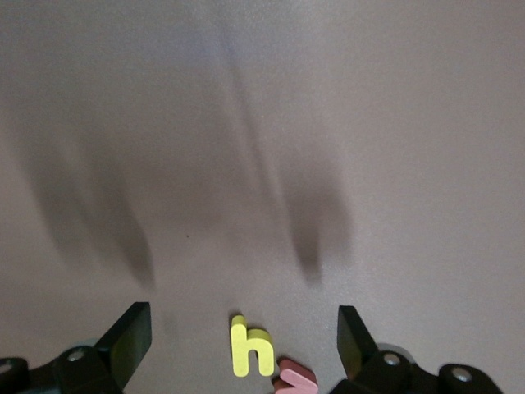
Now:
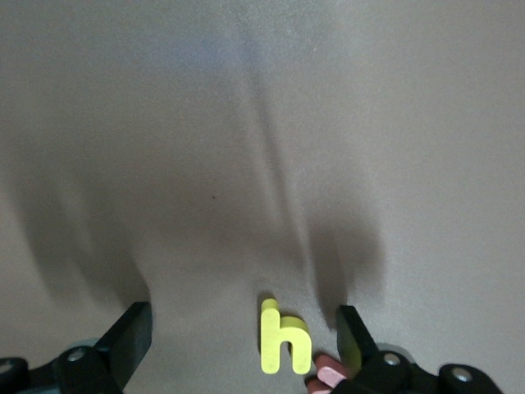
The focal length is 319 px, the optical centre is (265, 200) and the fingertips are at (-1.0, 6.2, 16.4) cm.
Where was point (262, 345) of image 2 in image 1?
[233, 353]
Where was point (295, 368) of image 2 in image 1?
[261, 371]
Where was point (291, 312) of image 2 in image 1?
[256, 325]
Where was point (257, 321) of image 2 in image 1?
[229, 334]
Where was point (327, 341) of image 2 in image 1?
[288, 347]
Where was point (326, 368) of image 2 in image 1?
[288, 370]
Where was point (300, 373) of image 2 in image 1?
[265, 375]
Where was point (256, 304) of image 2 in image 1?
[227, 319]
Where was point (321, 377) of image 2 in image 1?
[284, 377]
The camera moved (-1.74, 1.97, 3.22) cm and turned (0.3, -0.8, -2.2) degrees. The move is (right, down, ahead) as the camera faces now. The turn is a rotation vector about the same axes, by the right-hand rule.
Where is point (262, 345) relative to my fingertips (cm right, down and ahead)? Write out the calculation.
Same point in image 1: (233, 353)
Lens distortion: small
With the camera's turn undone = (233, 353) rotated by (-0.3, 0.8, 2.2) degrees = (232, 354)
Shift in x = 232 − 262 = -30 px
Pixels from centre = 232 − 265 = -33 px
Depth = (focal length × move right − pixels from centre × move ahead) ÷ shift = (319 × (-1.74) − (-33) × 3.22) ÷ (-30) = (-555.06 − (-106.26)) ÷ (-30) = -448.8 ÷ (-30) = 15.0 cm
Right of the camera = (x − centre x) × depth ÷ focal length = (262 − 265) × 15.0 ÷ 319 = -0.1 cm
Down from the camera = (y − centre y) × depth ÷ focal length = (345 − 200) × 15.0 ÷ 319 = 6.8 cm
Offset = (right, down, depth) − fingertips = (-0.1, 6.8, 15.0) − (-1.0, 6.2, 16.4) = (0.9, 0.6, -1.4) cm
Between the fingers? yes
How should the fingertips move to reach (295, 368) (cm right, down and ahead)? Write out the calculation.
Same point in image 1: (261, 371)
Lens distortion: small
With the camera's turn undone = (261, 371) rotated by (-0.3, 0.8, 2.2) degrees = (259, 373)
Shift in x = 259 − 295 = -36 px
Pixels from centre = 259 − 265 = -6 px
Depth = (focal length × move right − pixels from centre × move ahead) ÷ shift = (319 × (-1.74) − (-6) × 3.22) ÷ (-36) = (-555.06 − (-19.32)) ÷ (-36) = -535.74 ÷ (-36) = 14.9 cm
Right of the camera = (x − centre x) × depth ÷ focal length = (295 − 265) × 14.9 ÷ 319 = 1.4 cm
Down from the camera = (y − centre y) × depth ÷ focal length = (368 − 200) × 14.9 ÷ 319 = 7.8 cm
Offset = (right, down, depth) − fingertips = (1.4, 7.8, 14.9) − (-1.0, 6.2, 16.4) = (2.4, 1.6, -1.5) cm
Between the fingers? maybe
